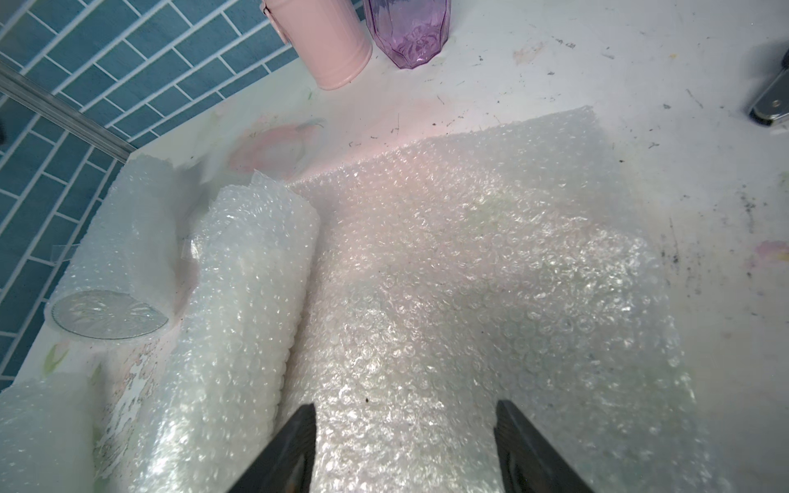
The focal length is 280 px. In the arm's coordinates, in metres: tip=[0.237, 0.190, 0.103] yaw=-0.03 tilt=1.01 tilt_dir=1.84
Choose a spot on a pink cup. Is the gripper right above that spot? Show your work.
Pink cup: at (319, 26)
Where the gripper would land: (462, 412)
Gap right in the image ≈ -0.114 m
Gap up in the image ≈ 0.370 m
Image right, in the arm's axes = (cos(yaw), sin(yaw)) = (cos(-0.03), sin(-0.03)) = (1.000, -0.030)
Image up, in the arm's axes = (-sin(yaw), cos(yaw)) = (0.030, 1.000)
Move = gap right * image right + gap up * image up = -0.114 * (1.000, -0.030) + 0.370 * (0.030, 1.000) = (-0.103, 0.373) m
New position = tip + move = (0.237, 0.190) + (-0.103, 0.373) = (0.134, 0.563) m
Length of the move = sqrt((-0.103)^2 + 0.373^2) = 0.387 m
Lined up (within 0.02 m)? 0.387 >= 0.02, so no
